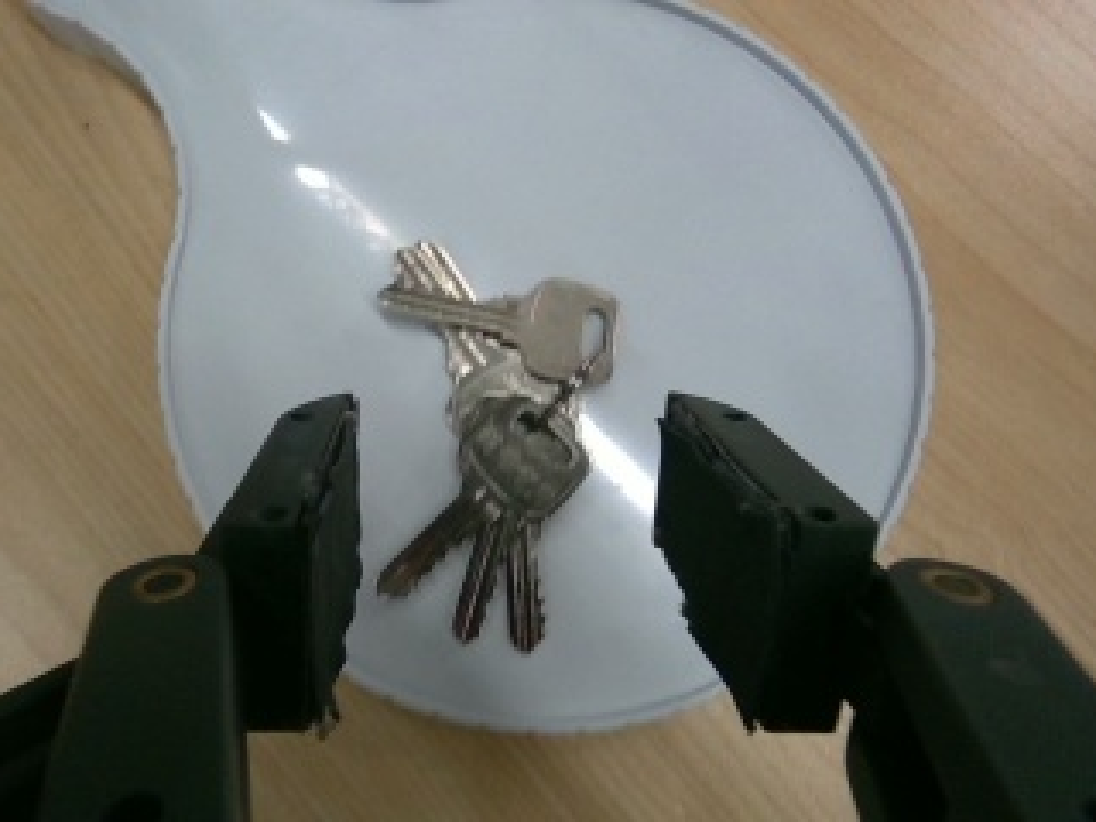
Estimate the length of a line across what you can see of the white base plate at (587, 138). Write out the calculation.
Actual size ≈ 17.0 cm
Opposite edges: (162, 366), (929, 366)
Apparent size = 929 - 162 = 767 px
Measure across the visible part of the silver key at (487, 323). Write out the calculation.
Actual size ≈ 4.5 cm
Opposite edges: (414, 317), (615, 334)
Apparent size = sqrt((615 - 414)^2 + (334 - 317)^2) = 202 px
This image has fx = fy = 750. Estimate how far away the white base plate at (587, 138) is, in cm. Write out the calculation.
Distance from the camera = focal length * actual size / apparent size = 750 * 17.0 / 767 = 16.6 cm
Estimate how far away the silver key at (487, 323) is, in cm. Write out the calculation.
Distance from the camera = focal length * actual size / apparent size = 750 * 4.5 / 202 = 16.7 cm
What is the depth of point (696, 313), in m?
0.168
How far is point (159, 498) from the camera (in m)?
0.173
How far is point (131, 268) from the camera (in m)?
0.180
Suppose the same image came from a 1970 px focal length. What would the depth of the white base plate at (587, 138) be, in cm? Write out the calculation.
Distance from the camera = focal length * actual size / apparent size = 1970 * 17.0 / 767 = 43.7 cm
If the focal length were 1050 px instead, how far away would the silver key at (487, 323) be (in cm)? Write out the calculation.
Distance from the camera = focal length * actual size / apparent size = 1050 * 4.5 / 202 = 23.4 cm
